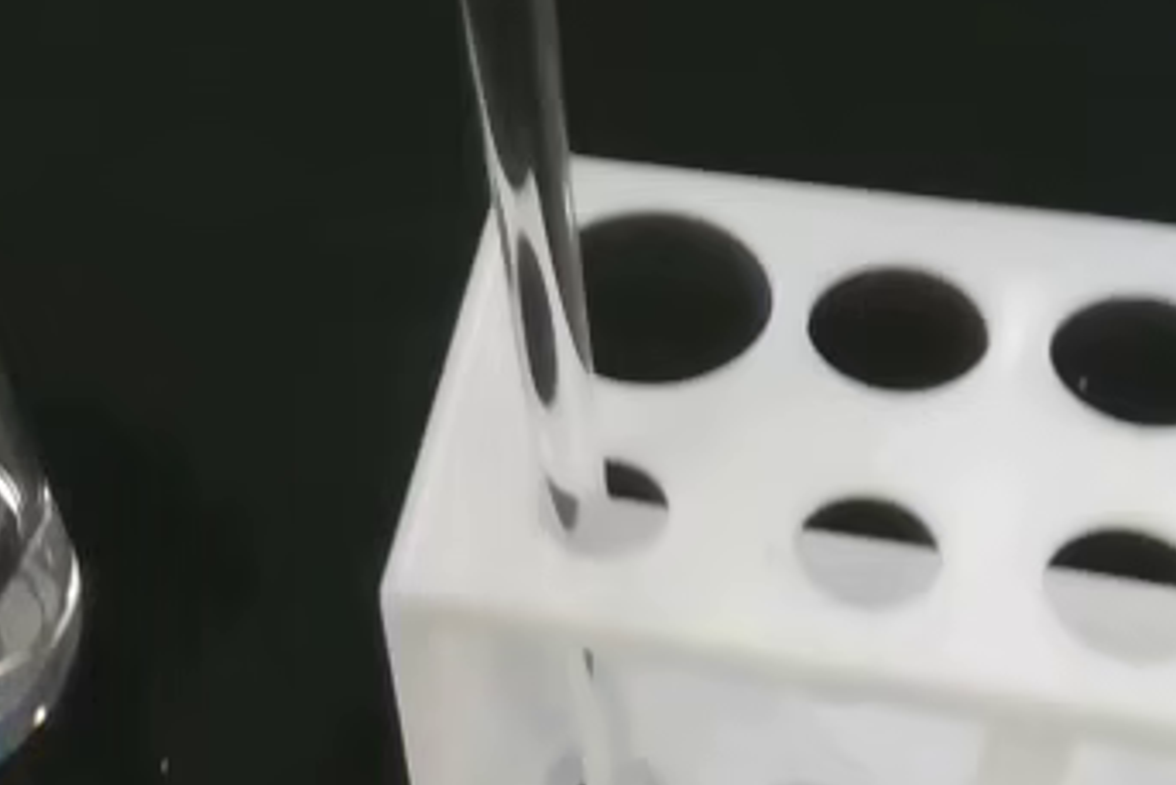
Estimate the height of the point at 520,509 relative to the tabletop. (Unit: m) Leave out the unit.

0.089

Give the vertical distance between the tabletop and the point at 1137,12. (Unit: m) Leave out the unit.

0.000

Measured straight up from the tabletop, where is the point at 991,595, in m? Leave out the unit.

0.090

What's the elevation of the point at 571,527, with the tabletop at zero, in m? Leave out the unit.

0.089

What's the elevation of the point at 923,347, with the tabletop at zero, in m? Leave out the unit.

0.080

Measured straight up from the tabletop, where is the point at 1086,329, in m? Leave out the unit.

0.085

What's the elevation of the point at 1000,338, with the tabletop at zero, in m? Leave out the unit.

0.091

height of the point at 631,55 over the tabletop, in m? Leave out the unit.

0.000

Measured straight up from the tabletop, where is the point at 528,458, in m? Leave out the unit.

0.089

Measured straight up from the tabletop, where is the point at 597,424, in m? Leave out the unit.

0.091

